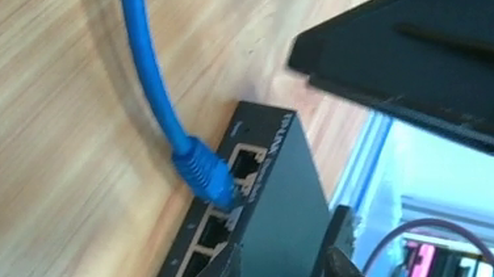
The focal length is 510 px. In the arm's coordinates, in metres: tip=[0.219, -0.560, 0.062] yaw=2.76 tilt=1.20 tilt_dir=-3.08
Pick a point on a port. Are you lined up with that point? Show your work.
Port: at (216, 231)
Where the gripper would land, going straight down: (139, 224)
Gap right in the picture ≈ 0.025 m
Gap up in the picture ≈ -0.013 m
Picture right, in the arm's axes = (cos(yaw), sin(yaw)) = (cos(2.76), sin(2.76)) = (-0.928, 0.372)
Picture up, in the arm's axes = (-sin(yaw), cos(yaw)) = (-0.372, -0.928)
Move = gap right * picture right + gap up * picture up = 0.025 * (-0.928, 0.372) + (-0.013) * (-0.372, -0.928) = (-0.018, 0.021) m
Goal = tip + move = (0.219, -0.560) + (-0.018, 0.021) = (0.201, -0.539) m
Length of the move = sqrt((-0.018)^2 + 0.021^2) = 0.028 m
Lined up (within 0.02 m)? 0.028 >= 0.02, so no
